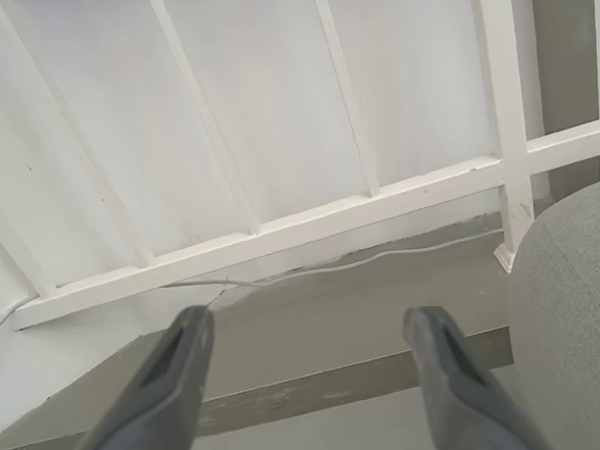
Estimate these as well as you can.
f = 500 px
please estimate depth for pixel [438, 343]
approx. 93mm
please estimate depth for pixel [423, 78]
approx. 943mm
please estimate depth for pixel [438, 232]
approx. 986mm
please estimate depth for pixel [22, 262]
approx. 823mm
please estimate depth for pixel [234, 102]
approx. 963mm
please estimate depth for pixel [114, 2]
approx. 878mm
